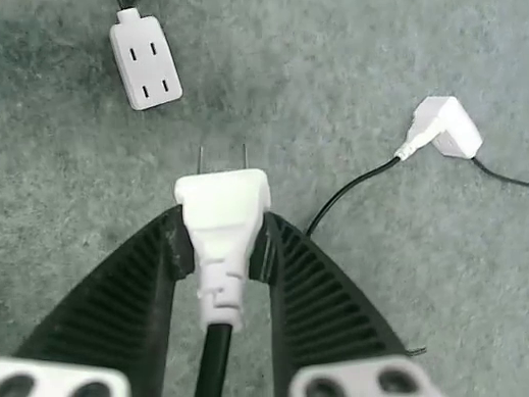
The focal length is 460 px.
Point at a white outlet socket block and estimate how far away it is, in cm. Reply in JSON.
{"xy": [146, 62], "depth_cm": 26.4}
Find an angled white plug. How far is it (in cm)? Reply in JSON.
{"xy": [446, 126], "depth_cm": 32.9}
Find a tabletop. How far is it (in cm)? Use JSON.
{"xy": [378, 30], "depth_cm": 33.6}
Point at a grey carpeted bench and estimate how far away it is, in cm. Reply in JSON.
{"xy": [33, 172], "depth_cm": 26.4}
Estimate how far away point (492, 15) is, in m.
0.372
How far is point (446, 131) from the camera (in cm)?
33.1
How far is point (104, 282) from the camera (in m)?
0.097
